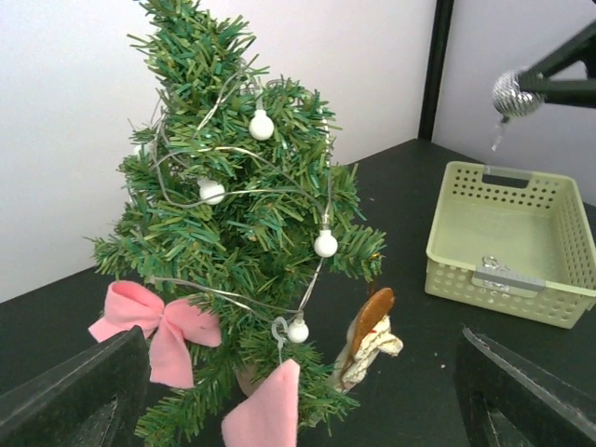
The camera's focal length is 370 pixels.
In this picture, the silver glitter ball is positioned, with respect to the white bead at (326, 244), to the right.
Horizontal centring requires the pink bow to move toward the right.
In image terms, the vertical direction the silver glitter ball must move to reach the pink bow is down.
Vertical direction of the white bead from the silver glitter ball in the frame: down
